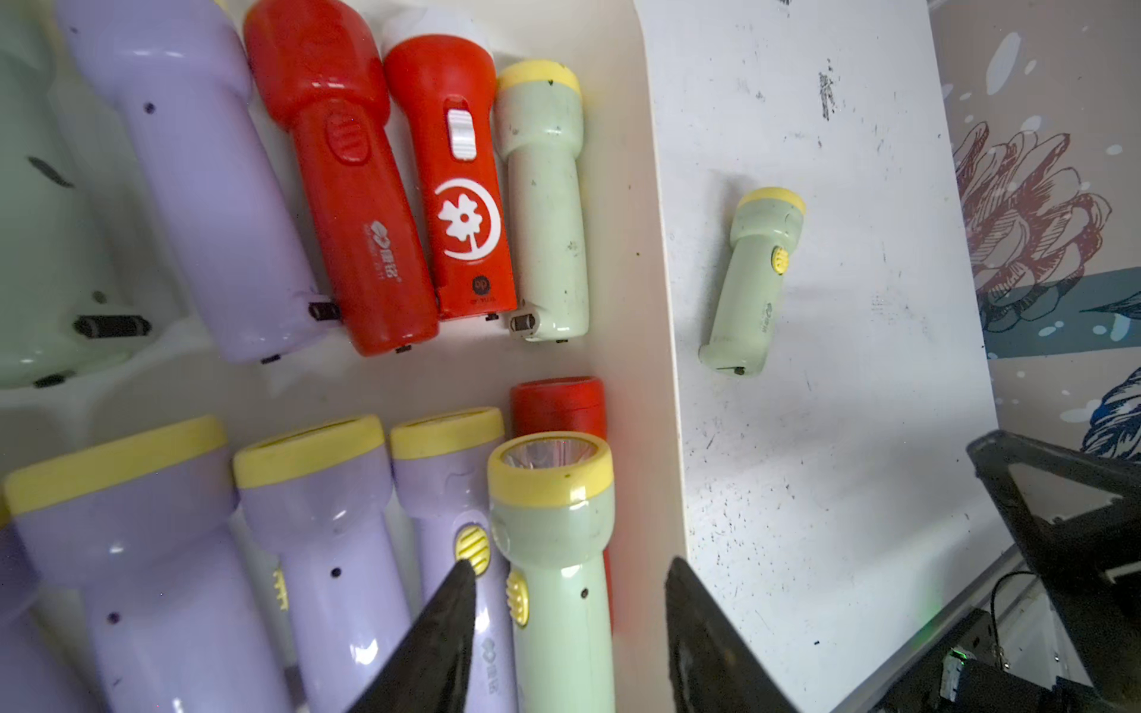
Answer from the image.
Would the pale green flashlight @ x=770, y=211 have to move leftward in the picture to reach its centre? Yes
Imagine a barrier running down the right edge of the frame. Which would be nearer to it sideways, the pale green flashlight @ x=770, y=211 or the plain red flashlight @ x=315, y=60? The pale green flashlight
